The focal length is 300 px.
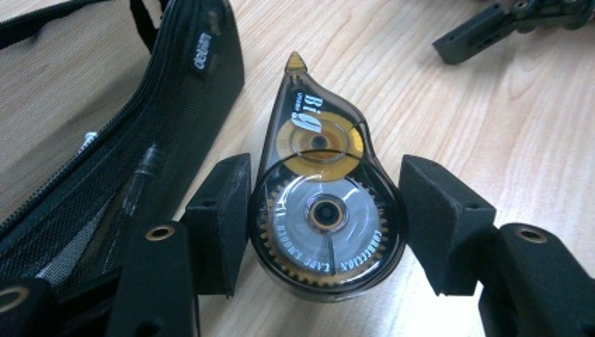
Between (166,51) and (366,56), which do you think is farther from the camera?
(366,56)

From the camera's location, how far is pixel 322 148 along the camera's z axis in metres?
0.103

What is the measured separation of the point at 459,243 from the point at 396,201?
2.5 centimetres

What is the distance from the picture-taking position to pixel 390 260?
89 millimetres

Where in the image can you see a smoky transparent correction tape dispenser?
[317, 132]

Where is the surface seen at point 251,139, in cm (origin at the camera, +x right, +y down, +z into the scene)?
(-2.6, -1.7, 18.0)

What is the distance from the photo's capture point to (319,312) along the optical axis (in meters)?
0.135

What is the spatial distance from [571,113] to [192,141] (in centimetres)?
22.7

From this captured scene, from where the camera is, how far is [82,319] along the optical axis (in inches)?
2.40

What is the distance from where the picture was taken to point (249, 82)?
0.203 meters

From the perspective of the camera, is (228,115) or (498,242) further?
(228,115)

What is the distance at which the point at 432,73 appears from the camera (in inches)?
8.05

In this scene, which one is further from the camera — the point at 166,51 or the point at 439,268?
the point at 166,51

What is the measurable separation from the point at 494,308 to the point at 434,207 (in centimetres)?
2.6

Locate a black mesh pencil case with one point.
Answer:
[139,141]

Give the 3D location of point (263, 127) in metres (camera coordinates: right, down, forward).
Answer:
(-0.020, -0.025, 0.185)

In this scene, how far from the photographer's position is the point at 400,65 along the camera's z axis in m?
0.209

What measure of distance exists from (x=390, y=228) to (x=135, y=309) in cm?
7.0

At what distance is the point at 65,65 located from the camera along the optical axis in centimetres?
21.3
